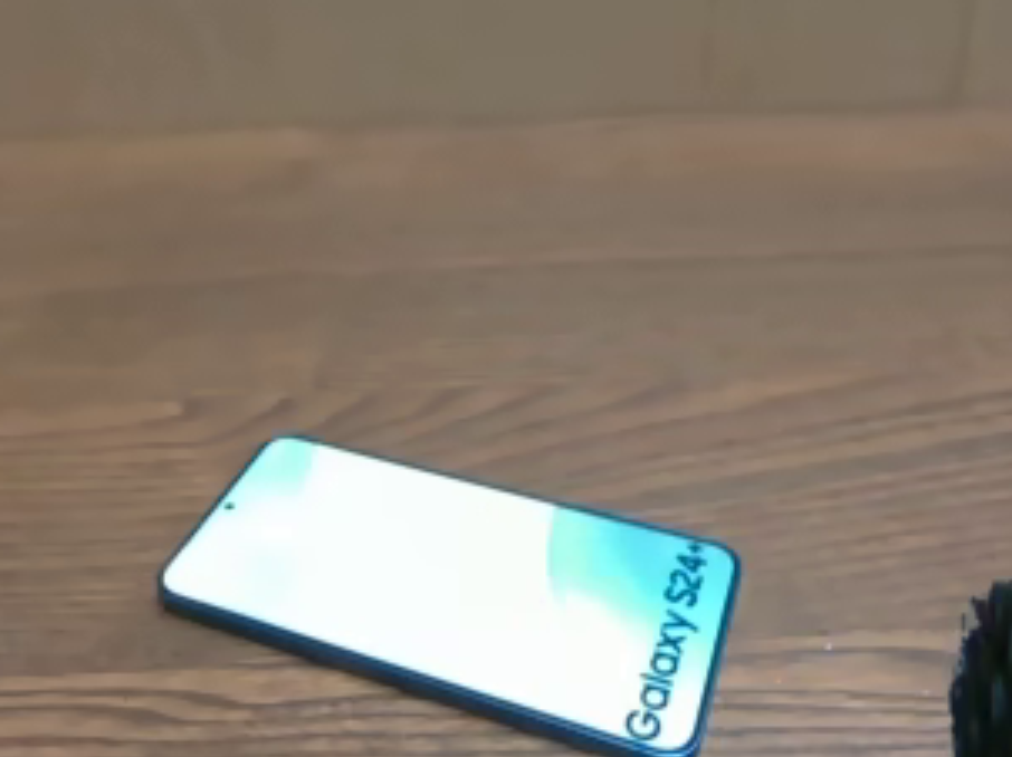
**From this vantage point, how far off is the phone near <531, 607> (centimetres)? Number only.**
30.0

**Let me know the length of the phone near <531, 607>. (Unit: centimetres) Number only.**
15.5

